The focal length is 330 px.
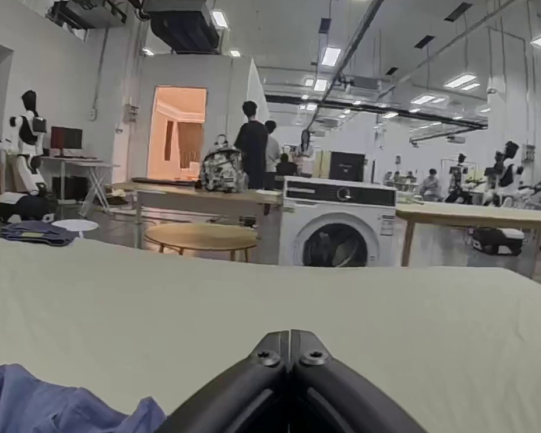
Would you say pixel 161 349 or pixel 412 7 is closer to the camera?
pixel 161 349

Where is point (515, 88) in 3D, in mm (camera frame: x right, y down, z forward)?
(5091, -2549, 5302)

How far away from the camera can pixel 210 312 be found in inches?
29.22

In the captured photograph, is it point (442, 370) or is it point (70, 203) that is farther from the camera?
point (70, 203)

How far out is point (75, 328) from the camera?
56.1 centimetres

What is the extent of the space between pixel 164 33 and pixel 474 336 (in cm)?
638.1

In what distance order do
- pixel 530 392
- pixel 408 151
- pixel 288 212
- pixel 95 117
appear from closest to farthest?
pixel 530 392 < pixel 288 212 < pixel 95 117 < pixel 408 151

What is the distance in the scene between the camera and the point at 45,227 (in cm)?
107.5

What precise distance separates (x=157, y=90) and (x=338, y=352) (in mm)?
6899

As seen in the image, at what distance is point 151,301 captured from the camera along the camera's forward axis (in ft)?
2.472

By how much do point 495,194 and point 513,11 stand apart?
4.769 m

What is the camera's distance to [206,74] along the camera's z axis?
6.279 m

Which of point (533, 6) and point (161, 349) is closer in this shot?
point (161, 349)

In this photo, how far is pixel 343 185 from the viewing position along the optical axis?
165.6 centimetres

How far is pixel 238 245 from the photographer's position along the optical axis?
1.915m

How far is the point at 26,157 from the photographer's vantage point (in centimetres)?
317.8

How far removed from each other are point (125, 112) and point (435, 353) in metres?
6.649

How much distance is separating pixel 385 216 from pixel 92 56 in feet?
21.098

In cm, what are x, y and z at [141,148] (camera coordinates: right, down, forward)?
(-267.8, -137.0, 647.7)

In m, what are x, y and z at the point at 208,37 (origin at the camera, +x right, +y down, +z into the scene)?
(-1.205, -3.376, 5.650)

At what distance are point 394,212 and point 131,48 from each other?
20.384 ft

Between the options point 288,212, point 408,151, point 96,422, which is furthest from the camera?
point 408,151

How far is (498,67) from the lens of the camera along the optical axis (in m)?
5.491
